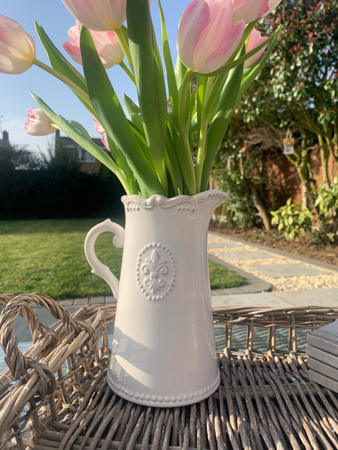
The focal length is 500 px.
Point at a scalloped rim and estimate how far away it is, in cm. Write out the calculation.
Pixel: (171, 201)
Edges: (123, 203), (228, 196)
Size in the image = sqrt((228 - 123)^2 + (203 - 196)^2) = 105 px
Actual size ≈ 10.9 cm
Depth = focal length * actual size / size in the image = 500 * 10.9 / 105 = 51.9 cm
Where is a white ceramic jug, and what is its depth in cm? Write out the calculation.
Pixel: (161, 301)
Edges: (160, 196), (163, 406)
Size in the image = sqrt((163 - 160)^2 + (406 - 196)^2) = 210 px
Actual size ≈ 21.7 cm
Depth = focal length * actual size / size in the image = 500 * 21.7 / 210 = 51.7 cm
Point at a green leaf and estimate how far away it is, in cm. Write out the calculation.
Pixel: (115, 116)
Edges: (82, 28), (151, 193)
Size in the image = sqrt((151 - 82)^2 + (193 - 28)^2) = 179 px
Actual size ≈ 17.6 cm
Depth = focal length * actual size / size in the image = 500 * 17.6 / 179 = 49.2 cm
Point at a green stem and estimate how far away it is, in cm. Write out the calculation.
Pixel: (185, 126)
Edges: (185, 72), (190, 193)
Size in the image = sqrt((190 - 185)^2 + (193 - 72)^2) = 121 px
Actual size ≈ 12.7 cm
Depth = focal length * actual size / size in the image = 500 * 12.7 / 121 = 52.5 cm
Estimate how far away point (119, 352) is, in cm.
53.4
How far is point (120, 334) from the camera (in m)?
0.536
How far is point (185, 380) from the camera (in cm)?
51.5
